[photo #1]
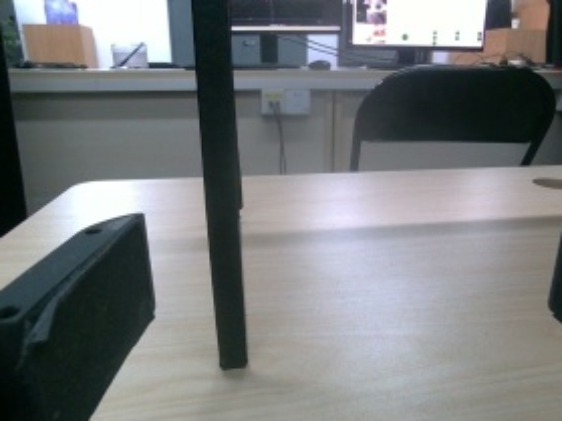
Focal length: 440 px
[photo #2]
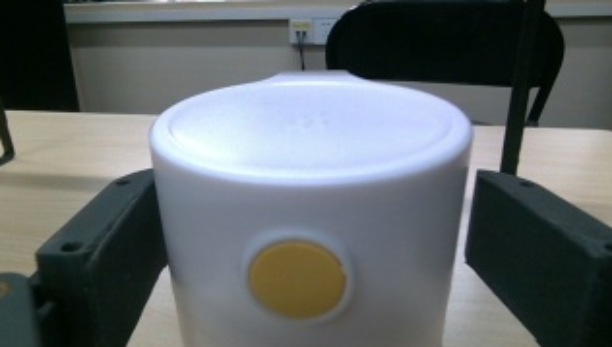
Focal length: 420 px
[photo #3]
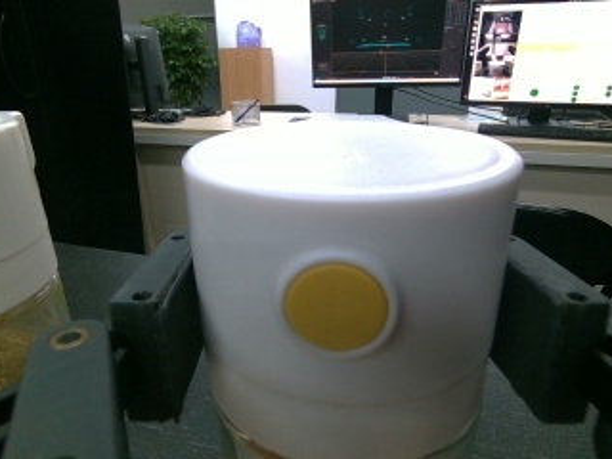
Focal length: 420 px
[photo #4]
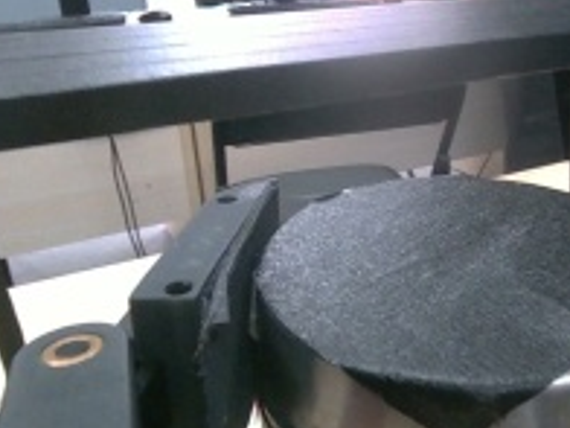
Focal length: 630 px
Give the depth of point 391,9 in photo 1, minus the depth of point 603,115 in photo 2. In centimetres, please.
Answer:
26
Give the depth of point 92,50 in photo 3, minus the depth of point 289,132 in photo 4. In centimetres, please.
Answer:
19
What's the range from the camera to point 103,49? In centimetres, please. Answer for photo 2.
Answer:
157
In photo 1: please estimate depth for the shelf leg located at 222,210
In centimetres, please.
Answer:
18
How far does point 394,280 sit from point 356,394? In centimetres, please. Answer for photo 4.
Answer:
2
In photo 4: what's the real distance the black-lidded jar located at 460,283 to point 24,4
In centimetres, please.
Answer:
450
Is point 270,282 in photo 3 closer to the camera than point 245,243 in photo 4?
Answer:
Yes.
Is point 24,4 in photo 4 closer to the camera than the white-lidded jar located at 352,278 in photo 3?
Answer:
No.
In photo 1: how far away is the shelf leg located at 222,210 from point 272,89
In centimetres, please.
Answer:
138
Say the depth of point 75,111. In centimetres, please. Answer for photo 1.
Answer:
147
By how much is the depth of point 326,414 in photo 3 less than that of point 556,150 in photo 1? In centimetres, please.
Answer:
155
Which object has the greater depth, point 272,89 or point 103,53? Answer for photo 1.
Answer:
point 103,53
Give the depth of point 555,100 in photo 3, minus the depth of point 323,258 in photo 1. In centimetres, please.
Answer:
115
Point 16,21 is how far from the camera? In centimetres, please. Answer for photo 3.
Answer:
122
